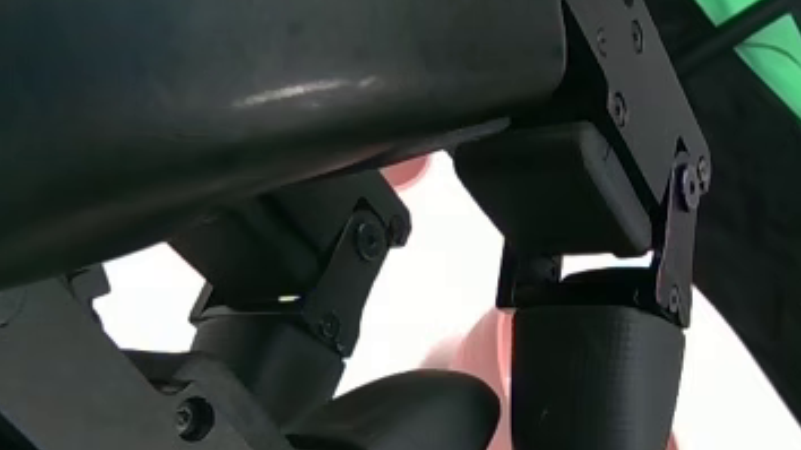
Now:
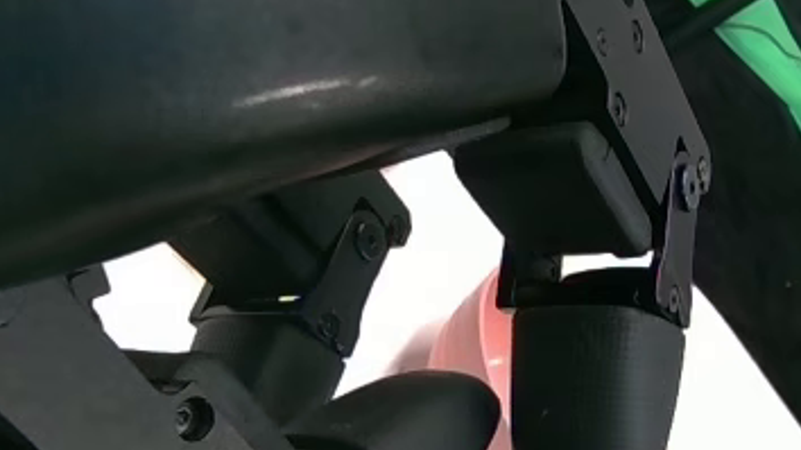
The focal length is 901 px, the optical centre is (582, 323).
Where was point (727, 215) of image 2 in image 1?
[743, 234]
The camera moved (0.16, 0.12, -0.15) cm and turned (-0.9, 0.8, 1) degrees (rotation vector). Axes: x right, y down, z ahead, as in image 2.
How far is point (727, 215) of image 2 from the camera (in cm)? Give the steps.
Same point in image 1: (743, 234)
Lens distortion: small
Without the rotation = (743, 234) rotated by (0.9, -0.8, -1) degrees = (729, 217)
Disparity in x = 729 − 727 = 2 px, too small to triangulate
Depth ≈ 90.6 cm
